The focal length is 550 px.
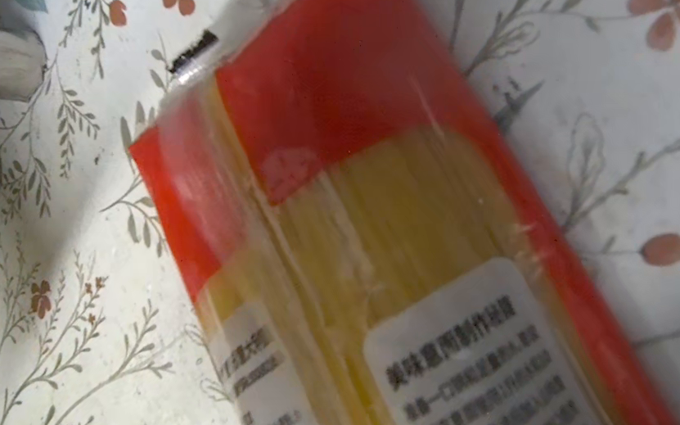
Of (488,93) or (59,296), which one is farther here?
(59,296)

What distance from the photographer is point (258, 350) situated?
0.393 ft

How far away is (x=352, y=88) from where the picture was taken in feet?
0.345

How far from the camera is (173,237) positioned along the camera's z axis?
0.450 ft

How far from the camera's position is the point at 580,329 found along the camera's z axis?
0.313 ft

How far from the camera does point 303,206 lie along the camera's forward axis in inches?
4.25

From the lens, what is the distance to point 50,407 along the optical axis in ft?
0.734

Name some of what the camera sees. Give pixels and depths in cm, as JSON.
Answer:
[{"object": "red bag", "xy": [398, 253], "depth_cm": 9.9}]

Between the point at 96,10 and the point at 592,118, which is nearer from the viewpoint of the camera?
the point at 592,118

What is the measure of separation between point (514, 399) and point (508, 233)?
2.6 centimetres

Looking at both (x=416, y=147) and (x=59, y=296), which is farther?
(x=59, y=296)

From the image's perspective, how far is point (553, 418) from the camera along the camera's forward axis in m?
0.091

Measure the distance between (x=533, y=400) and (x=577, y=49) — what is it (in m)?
0.063

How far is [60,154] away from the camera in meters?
0.210

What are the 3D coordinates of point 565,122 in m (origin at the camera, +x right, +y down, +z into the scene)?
(0.046, -0.017, 0.107)

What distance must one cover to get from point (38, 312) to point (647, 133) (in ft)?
0.718

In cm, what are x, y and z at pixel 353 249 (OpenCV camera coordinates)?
(0.3, 0.6, 10.3)
